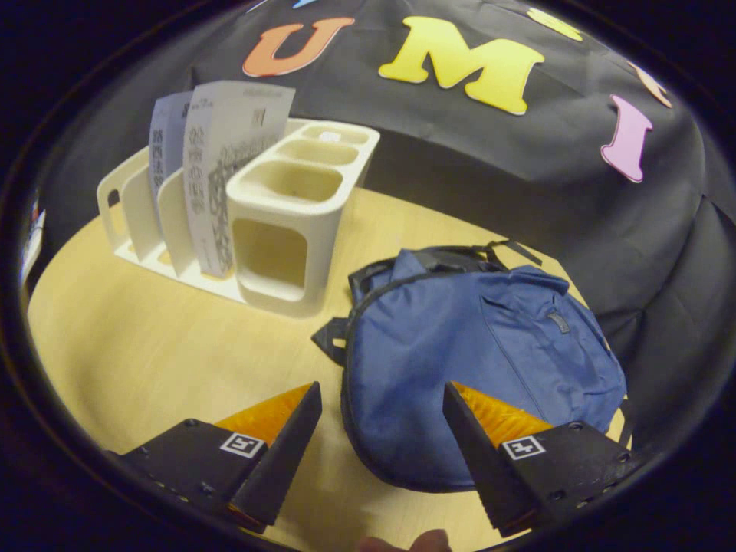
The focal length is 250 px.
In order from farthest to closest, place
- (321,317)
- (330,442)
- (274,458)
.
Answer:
1. (321,317)
2. (330,442)
3. (274,458)

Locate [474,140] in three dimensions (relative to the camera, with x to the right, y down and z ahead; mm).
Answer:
(247, -378, 491)

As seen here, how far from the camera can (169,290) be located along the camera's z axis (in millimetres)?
299

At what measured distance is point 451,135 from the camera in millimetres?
500

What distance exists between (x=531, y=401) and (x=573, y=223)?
0.615 meters

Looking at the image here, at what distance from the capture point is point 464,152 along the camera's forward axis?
0.519m

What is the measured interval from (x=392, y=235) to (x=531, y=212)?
1.319 feet

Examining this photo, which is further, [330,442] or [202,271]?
[202,271]

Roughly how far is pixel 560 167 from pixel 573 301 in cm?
39.8

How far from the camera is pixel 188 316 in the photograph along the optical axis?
0.275 m

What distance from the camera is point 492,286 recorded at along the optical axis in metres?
0.320

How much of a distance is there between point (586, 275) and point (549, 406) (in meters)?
0.665

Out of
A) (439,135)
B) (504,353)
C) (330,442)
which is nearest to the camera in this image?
(330,442)

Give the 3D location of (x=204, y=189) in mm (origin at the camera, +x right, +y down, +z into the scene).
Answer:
(-174, -109, 214)

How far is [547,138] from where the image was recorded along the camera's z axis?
1.352 feet

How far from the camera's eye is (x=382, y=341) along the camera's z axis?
0.247 meters

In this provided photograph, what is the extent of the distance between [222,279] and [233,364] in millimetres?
157

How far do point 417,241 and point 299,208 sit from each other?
35.6cm

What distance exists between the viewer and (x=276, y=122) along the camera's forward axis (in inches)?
10.06

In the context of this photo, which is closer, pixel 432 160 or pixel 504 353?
pixel 504 353

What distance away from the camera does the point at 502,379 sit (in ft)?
0.713

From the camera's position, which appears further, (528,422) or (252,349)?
(252,349)

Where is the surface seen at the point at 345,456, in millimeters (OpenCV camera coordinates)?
(-25, 194, 183)
